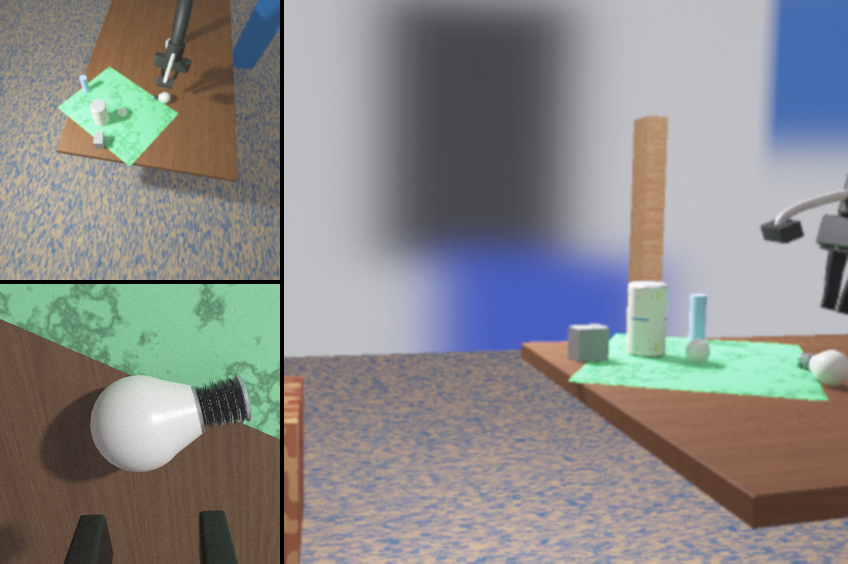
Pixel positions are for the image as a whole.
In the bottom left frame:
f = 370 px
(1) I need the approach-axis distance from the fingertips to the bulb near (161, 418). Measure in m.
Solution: ~0.063 m
